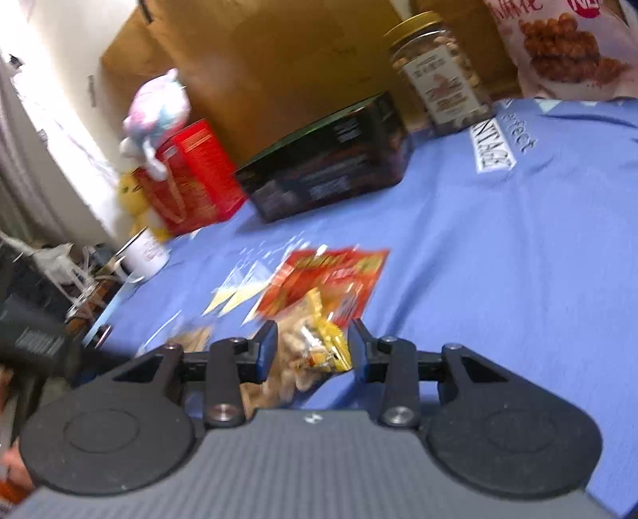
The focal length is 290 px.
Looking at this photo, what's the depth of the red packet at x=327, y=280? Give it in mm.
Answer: 209
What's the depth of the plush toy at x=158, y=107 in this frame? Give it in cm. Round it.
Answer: 44
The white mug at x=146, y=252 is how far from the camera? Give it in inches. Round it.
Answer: 20
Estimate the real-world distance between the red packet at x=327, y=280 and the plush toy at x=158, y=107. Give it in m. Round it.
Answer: 0.47
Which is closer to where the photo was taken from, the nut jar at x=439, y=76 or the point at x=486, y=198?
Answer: point at x=486, y=198
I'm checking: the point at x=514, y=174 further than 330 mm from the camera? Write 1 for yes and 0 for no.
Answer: 0
